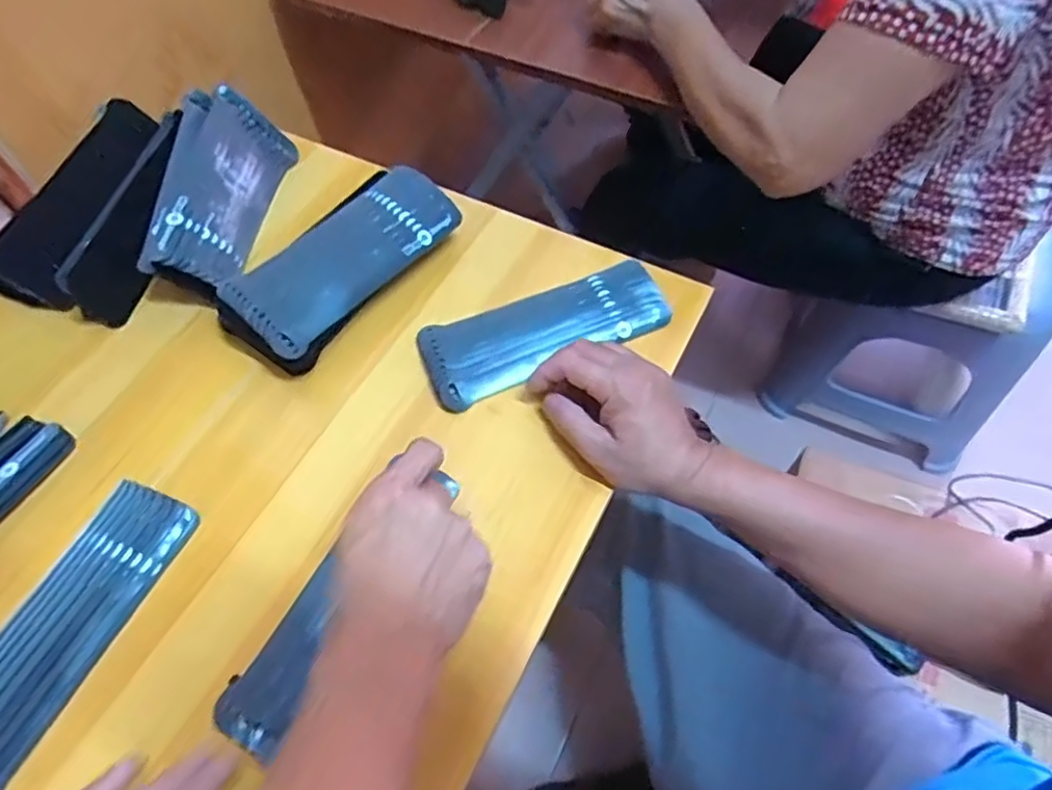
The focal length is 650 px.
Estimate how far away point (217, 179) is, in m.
0.543
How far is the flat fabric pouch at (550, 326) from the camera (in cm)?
53.2
